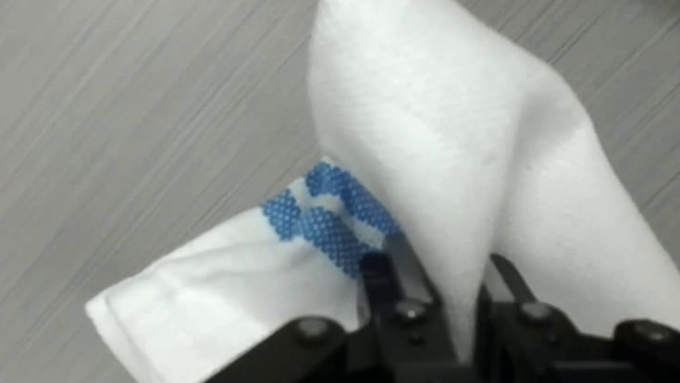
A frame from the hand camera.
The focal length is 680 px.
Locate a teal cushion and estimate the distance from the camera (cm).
not visible
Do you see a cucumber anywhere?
no
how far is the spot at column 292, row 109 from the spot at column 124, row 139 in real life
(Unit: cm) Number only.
7
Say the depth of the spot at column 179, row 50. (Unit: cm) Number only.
26
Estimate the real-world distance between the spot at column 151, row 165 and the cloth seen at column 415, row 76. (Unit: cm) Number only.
15
